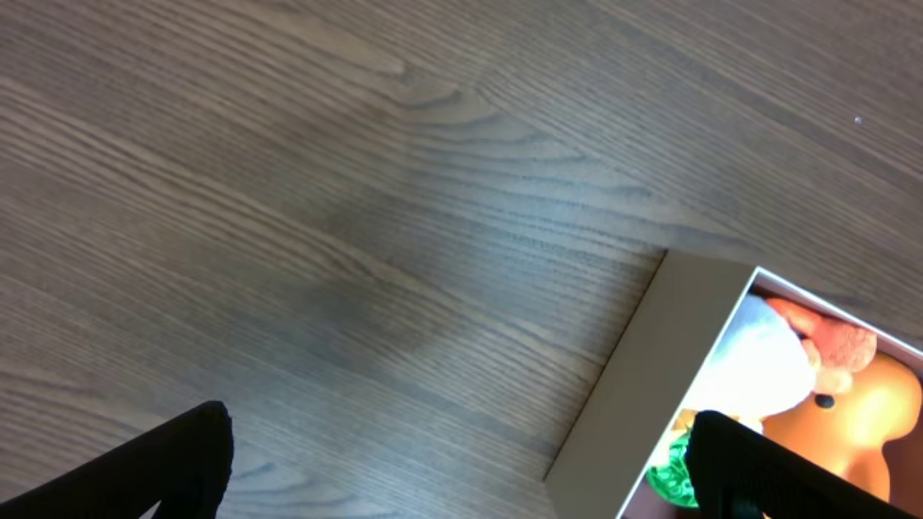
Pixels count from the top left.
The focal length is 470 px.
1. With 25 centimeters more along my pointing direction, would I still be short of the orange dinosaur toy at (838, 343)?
No.
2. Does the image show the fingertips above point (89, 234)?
No.
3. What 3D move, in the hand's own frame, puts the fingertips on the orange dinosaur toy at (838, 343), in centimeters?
Move 20.7 centimeters right, 8.1 centimeters down and 13.9 centimeters forward.
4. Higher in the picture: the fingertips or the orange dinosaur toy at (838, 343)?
The orange dinosaur toy at (838, 343) is higher in the picture.
